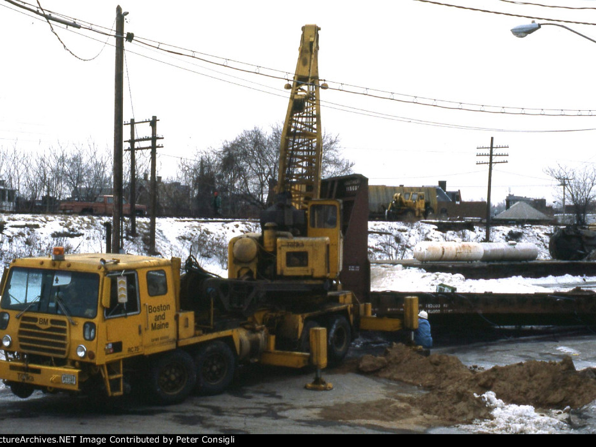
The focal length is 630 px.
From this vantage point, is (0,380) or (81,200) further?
(81,200)

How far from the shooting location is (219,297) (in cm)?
1120

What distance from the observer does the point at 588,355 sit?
15439 mm

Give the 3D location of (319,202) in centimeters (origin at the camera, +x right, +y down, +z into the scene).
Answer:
(50, -48, 1441)

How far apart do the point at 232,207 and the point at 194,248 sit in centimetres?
2158

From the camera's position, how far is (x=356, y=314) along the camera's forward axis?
15.2 m

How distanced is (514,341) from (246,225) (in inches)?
816

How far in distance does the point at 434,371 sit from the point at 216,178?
44224mm

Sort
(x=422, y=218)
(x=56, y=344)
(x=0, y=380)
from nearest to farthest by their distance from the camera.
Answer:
1. (x=56, y=344)
2. (x=0, y=380)
3. (x=422, y=218)

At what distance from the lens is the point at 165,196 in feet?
204

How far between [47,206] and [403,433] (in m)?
31.5

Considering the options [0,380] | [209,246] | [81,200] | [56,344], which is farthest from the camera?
[81,200]

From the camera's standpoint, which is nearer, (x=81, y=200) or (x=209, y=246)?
(x=209, y=246)

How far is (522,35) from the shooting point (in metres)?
11.6

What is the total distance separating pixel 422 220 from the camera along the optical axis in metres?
51.9

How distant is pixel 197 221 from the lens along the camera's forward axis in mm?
34349

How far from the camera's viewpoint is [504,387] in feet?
34.2

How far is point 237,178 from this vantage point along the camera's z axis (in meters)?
53.0

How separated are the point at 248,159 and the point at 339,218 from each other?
3676 centimetres

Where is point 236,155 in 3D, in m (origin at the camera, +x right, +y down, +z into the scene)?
(-5.05, -5.60, 51.47)

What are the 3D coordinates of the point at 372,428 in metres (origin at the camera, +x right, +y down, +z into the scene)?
(1.05, 2.88, 8.79)

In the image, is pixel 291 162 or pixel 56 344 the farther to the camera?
pixel 291 162

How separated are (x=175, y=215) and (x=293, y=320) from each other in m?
33.4
